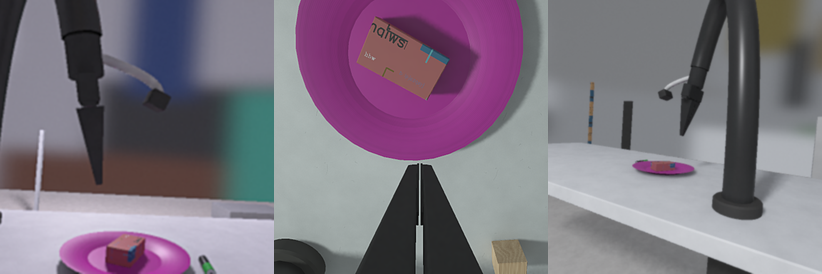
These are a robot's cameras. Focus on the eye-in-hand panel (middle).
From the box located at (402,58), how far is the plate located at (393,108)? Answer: 2.2 inches
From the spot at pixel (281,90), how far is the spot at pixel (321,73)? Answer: 2.1 inches
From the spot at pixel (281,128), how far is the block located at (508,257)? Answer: 11.4 inches
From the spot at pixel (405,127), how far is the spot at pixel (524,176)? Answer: 5.6 inches
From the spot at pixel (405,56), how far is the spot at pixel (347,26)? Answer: 2.4 inches
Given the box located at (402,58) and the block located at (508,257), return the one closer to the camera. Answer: the box
